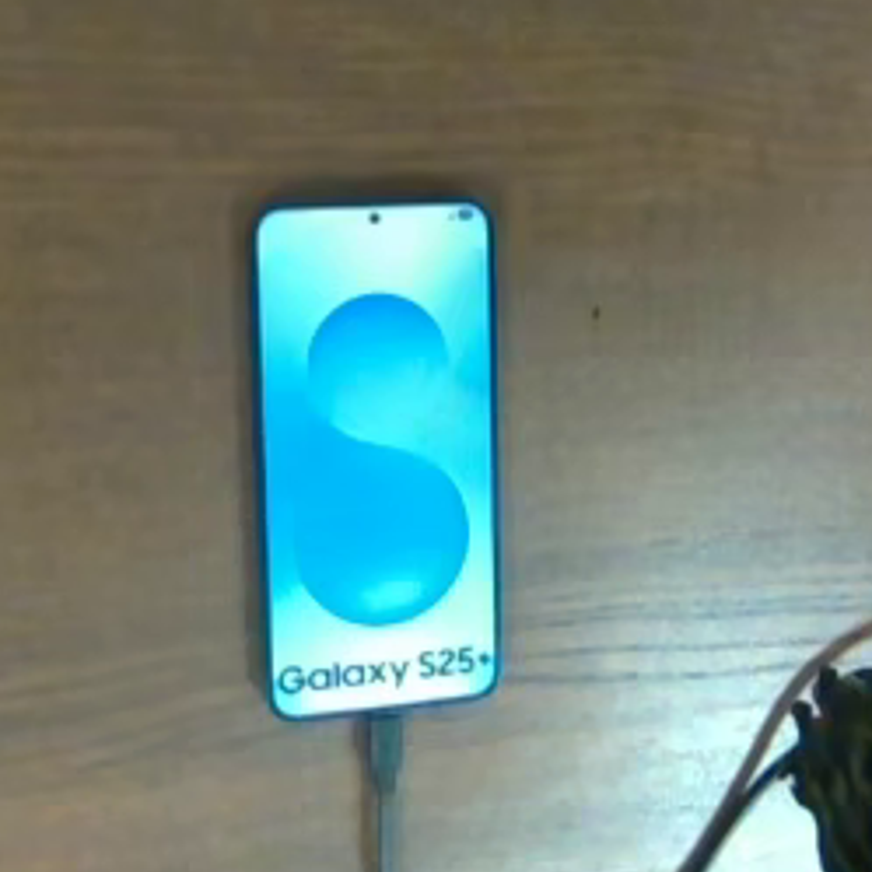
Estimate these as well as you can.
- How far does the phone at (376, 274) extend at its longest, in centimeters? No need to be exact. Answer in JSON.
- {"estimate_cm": 16}
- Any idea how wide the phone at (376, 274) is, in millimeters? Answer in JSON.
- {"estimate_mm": 74}
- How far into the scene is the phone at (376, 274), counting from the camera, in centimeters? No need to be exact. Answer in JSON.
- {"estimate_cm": 34}
